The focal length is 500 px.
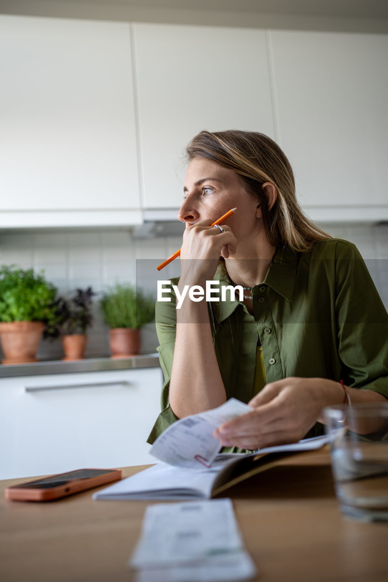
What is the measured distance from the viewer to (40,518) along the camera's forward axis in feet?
1.73

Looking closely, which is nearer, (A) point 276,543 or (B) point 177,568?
(B) point 177,568

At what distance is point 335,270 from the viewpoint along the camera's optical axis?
1186 mm

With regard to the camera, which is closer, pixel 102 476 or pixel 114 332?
pixel 102 476

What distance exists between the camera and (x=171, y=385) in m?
1.03

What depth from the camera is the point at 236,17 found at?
2.87 m

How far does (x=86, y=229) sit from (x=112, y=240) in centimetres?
17

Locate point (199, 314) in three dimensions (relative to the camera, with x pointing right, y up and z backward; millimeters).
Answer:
(12, -50, -1075)

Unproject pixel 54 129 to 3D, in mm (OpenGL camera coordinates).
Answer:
(-626, 723, -2246)

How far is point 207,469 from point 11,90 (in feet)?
6.95

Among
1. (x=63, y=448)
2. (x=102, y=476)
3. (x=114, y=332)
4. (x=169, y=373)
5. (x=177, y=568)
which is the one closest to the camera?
(x=177, y=568)

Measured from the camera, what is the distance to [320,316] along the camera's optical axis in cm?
118

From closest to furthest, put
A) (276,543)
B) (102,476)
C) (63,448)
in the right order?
1. (276,543)
2. (102,476)
3. (63,448)

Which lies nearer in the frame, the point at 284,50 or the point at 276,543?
the point at 276,543

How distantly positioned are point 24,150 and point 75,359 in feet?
3.17

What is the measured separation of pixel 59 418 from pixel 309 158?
1678 mm

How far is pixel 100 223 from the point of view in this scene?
2252 millimetres

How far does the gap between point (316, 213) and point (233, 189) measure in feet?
4.15

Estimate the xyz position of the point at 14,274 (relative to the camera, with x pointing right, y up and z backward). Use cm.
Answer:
(-83, 8, -231)

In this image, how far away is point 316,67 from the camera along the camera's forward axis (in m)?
2.52

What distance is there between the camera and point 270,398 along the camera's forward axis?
68 cm

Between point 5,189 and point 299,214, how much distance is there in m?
1.39

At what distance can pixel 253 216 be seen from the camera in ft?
4.47
